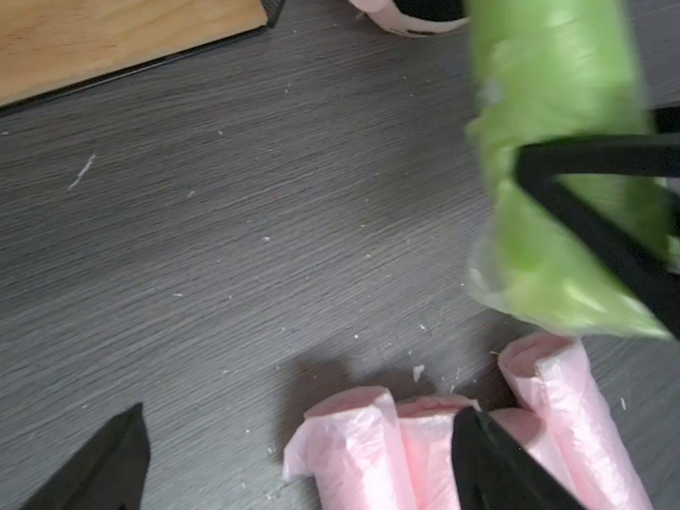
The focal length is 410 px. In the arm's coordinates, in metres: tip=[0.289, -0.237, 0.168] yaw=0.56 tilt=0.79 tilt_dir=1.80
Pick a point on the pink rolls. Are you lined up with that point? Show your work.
Pink rolls: at (368, 487)
Spot straight below the gripper: (210, 371)
Error right in the picture ≈ 0.075 m
Error up in the picture ≈ -0.050 m
Picture right, in the arm's axes = (cos(yaw), sin(yaw)) = (cos(0.56), sin(0.56)) = (0.847, 0.531)
Picture up, in the arm's axes = (-sin(yaw), cos(yaw)) = (-0.531, 0.847)
Move = error right * picture right + error up * picture up = 0.075 * (0.847, 0.531) + (-0.050) * (-0.531, 0.847) = (0.090, -0.003) m
Target = tip + move = (0.289, -0.237) + (0.090, -0.003) = (0.379, -0.240) m
Distance to move = sqrt(0.090^2 + (-0.003)^2) = 0.090 m
Lined up (within 0.02 m)? 0.090 >= 0.02, so no
